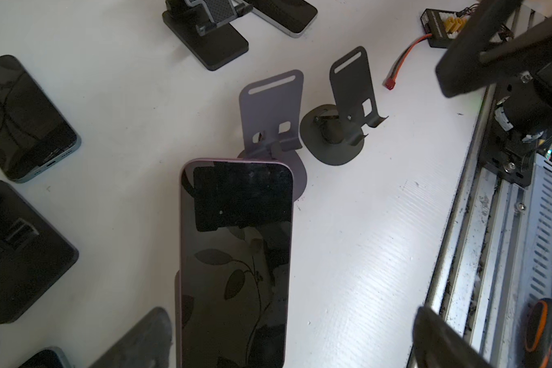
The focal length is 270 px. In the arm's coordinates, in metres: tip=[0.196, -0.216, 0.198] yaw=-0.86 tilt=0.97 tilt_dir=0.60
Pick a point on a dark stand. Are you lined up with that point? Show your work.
Dark stand: at (331, 126)
Going straight down, the gripper lands at: (271, 320)
Offset right in the picture ~ 0.075 m
Offset up in the picture ~ 0.206 m
Picture right, in the arm's axes = (cos(yaw), sin(yaw)) = (cos(-0.86), sin(-0.86)) = (0.652, -0.758)
Picture up, in the arm's axes = (-sin(yaw), cos(yaw)) = (0.758, 0.652)
Move = offset right * picture right + offset up * picture up = 0.075 * (0.652, -0.758) + 0.206 * (0.758, 0.652) = (0.205, 0.077) m
Goal = tip + move = (0.196, -0.216) + (0.205, 0.077) = (0.401, -0.139) m
Distance to move = sqrt(0.205**2 + 0.077**2) = 0.219 m
Lined up (within 0.02 m)? 0.219 >= 0.02, so no
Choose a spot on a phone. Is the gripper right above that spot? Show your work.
Phone: at (24, 133)
Going straight down, the gripper lands at: (271, 320)
Offset right in the picture ~ -0.261 m
Offset up in the picture ~ 0.166 m
Picture right, in the arm's axes = (cos(yaw), sin(yaw)) = (cos(-0.86), sin(-0.86)) = (0.652, -0.758)
Picture up, in the arm's axes = (-sin(yaw), cos(yaw)) = (0.758, 0.652)
Move = offset right * picture right + offset up * picture up = -0.261 * (0.652, -0.758) + 0.166 * (0.758, 0.652) = (-0.044, 0.306) m
Goal = tip + move = (0.196, -0.216) + (-0.044, 0.306) = (0.152, 0.090) m
Distance to move = sqrt((-0.044)**2 + 0.306**2) = 0.309 m
Lined up (within 0.02 m)? 0.309 >= 0.02, so no
